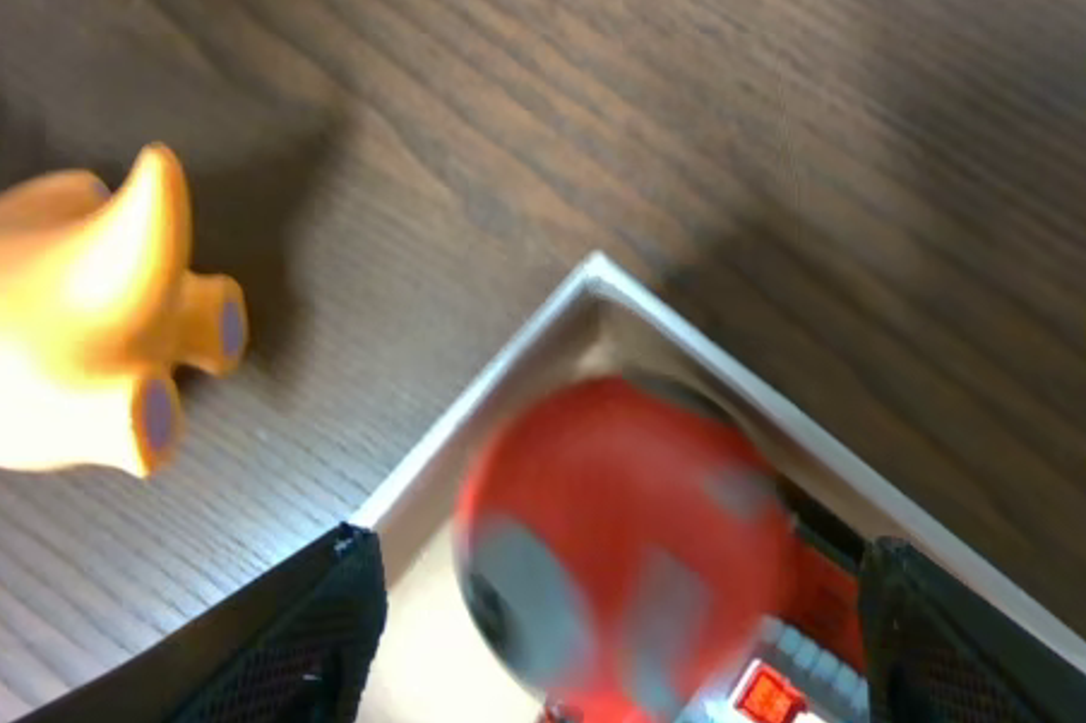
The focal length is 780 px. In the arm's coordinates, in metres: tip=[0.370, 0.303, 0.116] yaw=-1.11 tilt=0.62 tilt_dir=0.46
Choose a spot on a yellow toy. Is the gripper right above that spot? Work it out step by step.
Yellow toy: at (54, 289)
Where the gripper would land: (614, 571)
Error right in the picture ≈ -0.119 m
Error up in the picture ≈ 0.050 m
Picture right, in the arm's axes = (cos(yaw), sin(yaw)) = (cos(-1.11), sin(-1.11)) = (0.445, -0.896)
Picture up, in the arm's axes = (-sin(yaw), cos(yaw)) = (0.896, 0.445)
Move = error right × picture right + error up × picture up = -0.119 × (0.445, -0.896) + 0.050 × (0.896, 0.445) = (-0.008, 0.129) m
Target = tip + move = (0.370, 0.303) + (-0.008, 0.129) = (0.362, 0.432) m
Distance to move = √((-0.008)² + 0.129²) = 0.129 m
Lined up (within 0.02 m)? 0.129 ≥ 0.02, so no
